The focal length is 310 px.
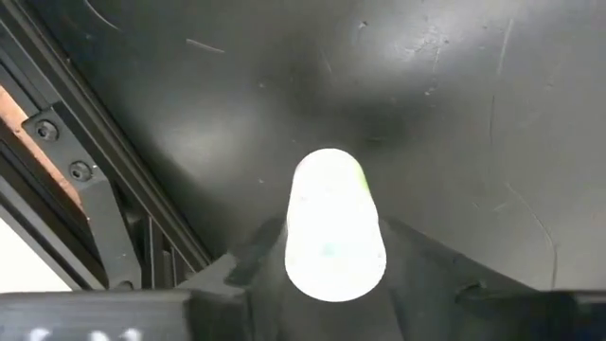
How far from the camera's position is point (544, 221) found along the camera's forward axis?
15.5 cm

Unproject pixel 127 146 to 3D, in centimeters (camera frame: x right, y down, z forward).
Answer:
(-8.3, -1.3, 14.3)

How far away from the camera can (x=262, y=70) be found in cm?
13.3

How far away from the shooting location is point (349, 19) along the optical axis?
0.401 feet

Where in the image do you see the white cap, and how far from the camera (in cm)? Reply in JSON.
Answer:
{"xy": [328, 256], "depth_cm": 9.0}

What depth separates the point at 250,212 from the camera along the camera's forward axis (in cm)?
16.5

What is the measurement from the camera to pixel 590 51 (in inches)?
4.76

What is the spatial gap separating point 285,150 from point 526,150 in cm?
11.2

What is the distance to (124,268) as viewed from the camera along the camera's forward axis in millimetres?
136

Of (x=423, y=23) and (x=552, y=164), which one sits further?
(x=552, y=164)

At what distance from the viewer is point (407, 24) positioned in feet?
0.40

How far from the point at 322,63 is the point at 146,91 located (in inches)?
3.22

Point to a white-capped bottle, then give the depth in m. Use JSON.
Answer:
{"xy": [328, 227], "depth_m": 0.090}

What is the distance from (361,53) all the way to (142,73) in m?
0.10

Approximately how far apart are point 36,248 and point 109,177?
0.07 metres

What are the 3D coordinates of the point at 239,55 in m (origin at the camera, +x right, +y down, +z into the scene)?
(-0.029, -0.051, 0.131)

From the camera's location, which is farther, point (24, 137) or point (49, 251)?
point (49, 251)

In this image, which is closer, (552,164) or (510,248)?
(552,164)

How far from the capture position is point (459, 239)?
0.535ft
